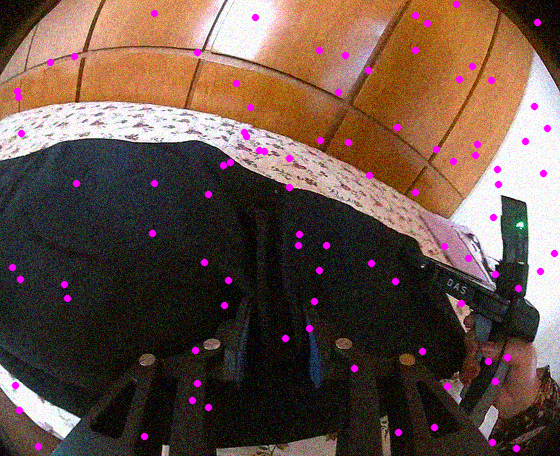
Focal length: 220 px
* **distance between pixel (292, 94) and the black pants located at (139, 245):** 0.498 metres
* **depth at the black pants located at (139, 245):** 0.104 metres
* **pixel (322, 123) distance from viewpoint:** 0.490 metres
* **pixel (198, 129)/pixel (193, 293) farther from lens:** pixel (198, 129)
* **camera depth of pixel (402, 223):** 0.418 metres
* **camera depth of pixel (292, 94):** 0.430 metres
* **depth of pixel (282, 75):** 0.390 metres
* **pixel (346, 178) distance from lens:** 0.429 metres
